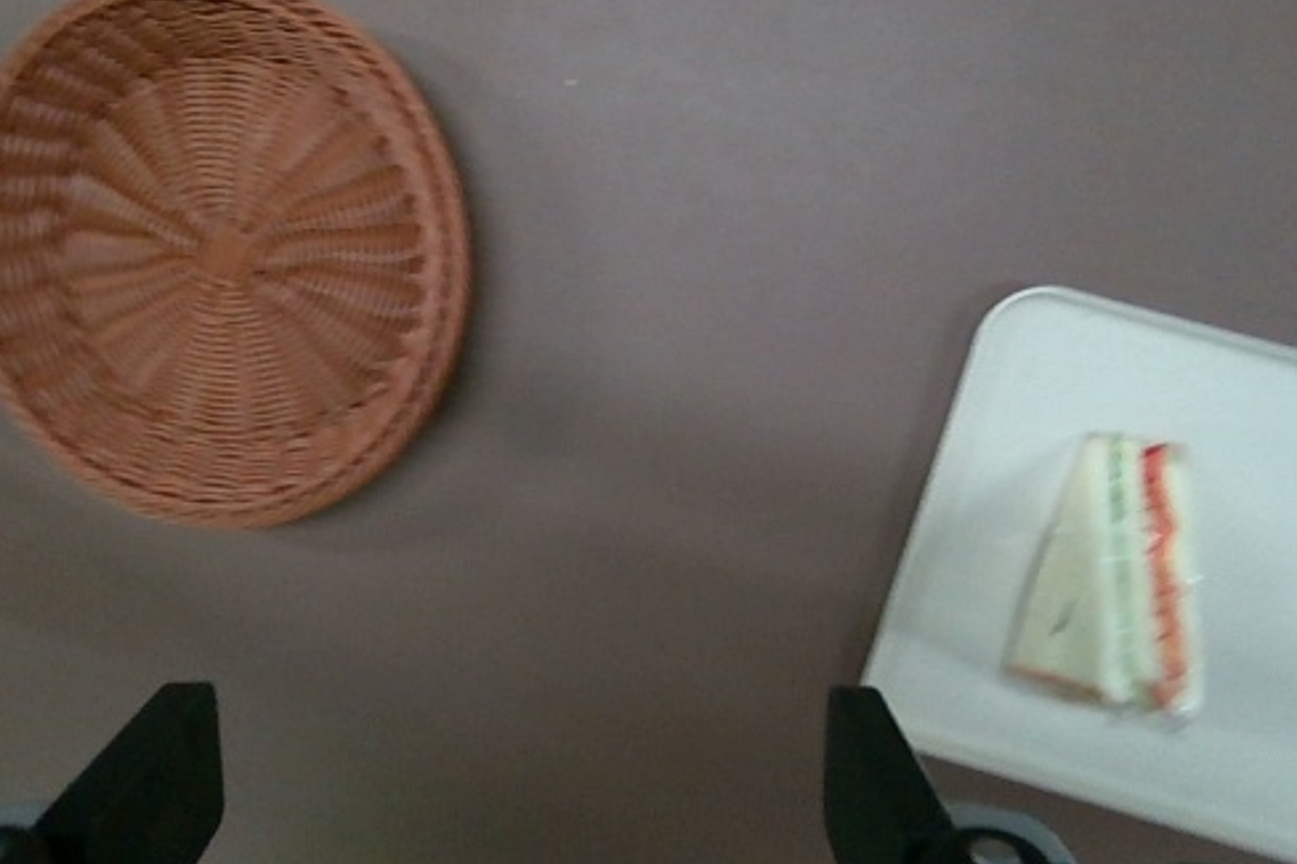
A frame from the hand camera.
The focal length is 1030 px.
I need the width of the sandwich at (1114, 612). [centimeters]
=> 7.4
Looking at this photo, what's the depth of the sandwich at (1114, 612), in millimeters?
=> 518
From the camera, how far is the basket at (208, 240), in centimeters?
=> 57.8
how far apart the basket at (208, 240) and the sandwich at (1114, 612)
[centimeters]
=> 52.2
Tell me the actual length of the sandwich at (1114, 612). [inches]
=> 5.5
